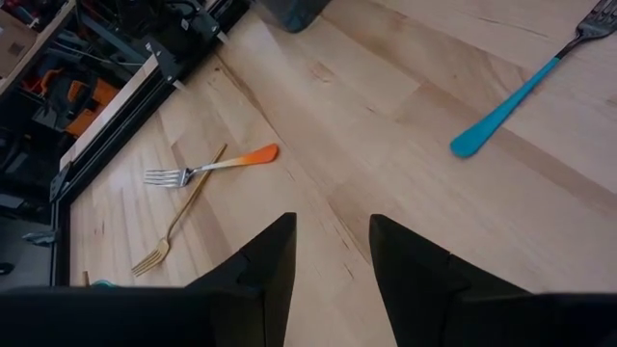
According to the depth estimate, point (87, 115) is 214.3 cm from the camera.
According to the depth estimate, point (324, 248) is 26.6 cm from the camera.
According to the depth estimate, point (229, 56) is 48.0 cm from the camera.
